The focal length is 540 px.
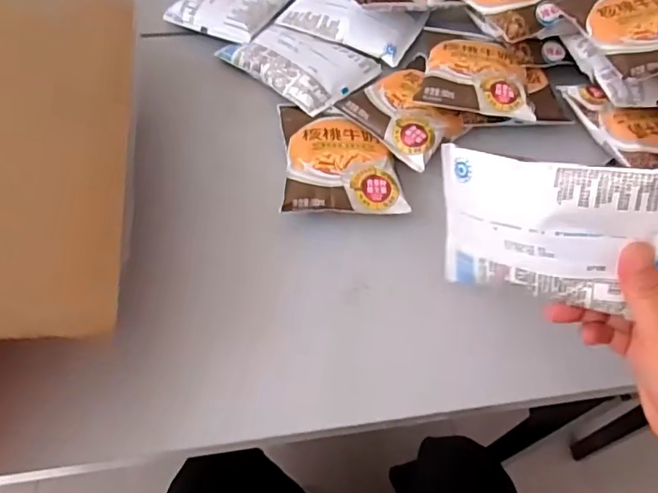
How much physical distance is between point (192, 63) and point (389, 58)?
18.2cm

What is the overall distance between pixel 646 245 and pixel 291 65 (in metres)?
0.330

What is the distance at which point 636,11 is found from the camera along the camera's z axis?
435 millimetres

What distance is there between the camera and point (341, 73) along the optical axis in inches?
19.21

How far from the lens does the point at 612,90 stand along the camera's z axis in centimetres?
44.5

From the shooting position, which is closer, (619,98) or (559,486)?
(619,98)

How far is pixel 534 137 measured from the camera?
46.2cm

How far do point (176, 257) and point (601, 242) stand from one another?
12.84 inches

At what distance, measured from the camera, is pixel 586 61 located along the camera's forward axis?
1.568 ft

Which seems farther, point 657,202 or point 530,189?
point 530,189

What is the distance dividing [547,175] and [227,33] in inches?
13.98

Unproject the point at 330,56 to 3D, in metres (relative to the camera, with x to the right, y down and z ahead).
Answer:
(0.002, -0.176, 0.492)

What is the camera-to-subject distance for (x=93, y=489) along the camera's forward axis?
111.0cm

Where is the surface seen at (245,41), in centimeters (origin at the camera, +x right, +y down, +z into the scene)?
(-7.8, -19.5, 51.0)

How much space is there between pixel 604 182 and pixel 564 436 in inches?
37.81

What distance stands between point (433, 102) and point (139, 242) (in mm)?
265

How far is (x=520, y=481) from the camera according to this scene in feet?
3.627

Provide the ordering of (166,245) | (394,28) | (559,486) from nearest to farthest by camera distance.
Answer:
(166,245) < (394,28) < (559,486)

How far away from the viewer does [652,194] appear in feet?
0.886

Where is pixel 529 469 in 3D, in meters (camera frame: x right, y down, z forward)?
(0.419, 0.464, 1.103)

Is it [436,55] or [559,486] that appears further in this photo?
[559,486]

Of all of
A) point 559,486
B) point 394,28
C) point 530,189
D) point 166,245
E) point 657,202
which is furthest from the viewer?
point 559,486

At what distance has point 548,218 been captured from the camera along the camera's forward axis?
300 mm
